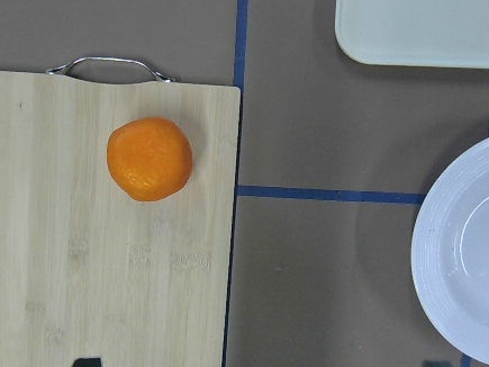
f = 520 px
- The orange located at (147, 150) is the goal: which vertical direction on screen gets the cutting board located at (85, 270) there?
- Up.
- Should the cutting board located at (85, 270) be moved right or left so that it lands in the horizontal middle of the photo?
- Right.
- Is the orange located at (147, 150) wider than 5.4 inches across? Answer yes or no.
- No.
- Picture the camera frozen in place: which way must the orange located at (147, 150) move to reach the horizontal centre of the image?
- Right.
